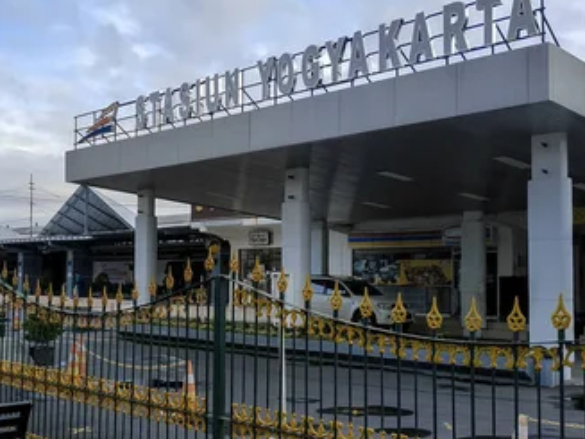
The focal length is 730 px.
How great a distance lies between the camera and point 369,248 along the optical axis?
98.3 ft

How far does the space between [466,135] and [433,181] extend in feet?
19.4

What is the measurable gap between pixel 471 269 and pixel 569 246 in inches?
477

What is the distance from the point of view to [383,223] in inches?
1178

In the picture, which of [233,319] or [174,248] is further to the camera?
[174,248]

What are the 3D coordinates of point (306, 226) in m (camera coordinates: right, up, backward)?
(0.31, -0.17, -16.91)

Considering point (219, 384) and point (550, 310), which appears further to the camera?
point (550, 310)

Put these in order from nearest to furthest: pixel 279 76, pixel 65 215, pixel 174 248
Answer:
1. pixel 279 76
2. pixel 174 248
3. pixel 65 215

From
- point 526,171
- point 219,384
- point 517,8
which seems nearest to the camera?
point 219,384

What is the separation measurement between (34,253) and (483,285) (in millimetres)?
30467

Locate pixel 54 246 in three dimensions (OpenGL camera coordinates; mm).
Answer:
(-13887, -1552, -41448)

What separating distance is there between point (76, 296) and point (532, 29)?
27.3 ft

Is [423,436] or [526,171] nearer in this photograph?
[423,436]

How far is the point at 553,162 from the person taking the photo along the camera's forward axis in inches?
520

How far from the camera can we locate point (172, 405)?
17.3 feet

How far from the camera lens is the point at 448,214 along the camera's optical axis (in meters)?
27.5

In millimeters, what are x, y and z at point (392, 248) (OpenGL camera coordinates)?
(3848, -1130, -29146)

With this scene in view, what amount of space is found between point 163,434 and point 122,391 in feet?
8.37

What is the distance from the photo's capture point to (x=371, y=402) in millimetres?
10275

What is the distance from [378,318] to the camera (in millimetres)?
20341

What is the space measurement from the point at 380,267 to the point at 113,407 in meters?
24.3

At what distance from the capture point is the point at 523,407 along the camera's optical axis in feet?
34.7

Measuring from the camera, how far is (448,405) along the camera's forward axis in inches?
427
